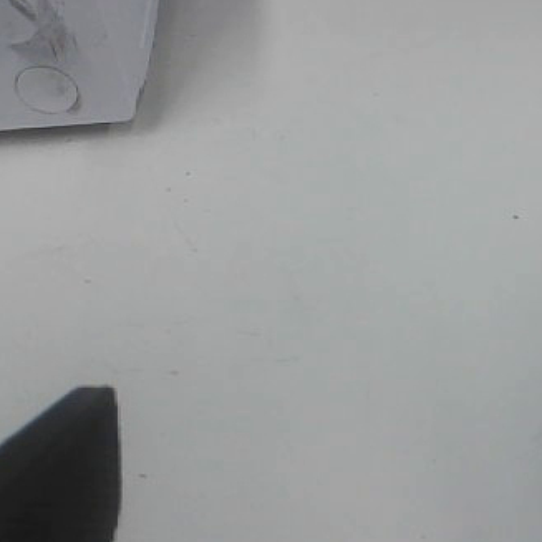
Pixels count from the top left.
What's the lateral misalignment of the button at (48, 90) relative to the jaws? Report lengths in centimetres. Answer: left by 17.7 cm
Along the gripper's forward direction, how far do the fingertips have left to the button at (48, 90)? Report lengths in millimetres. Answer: 403 mm
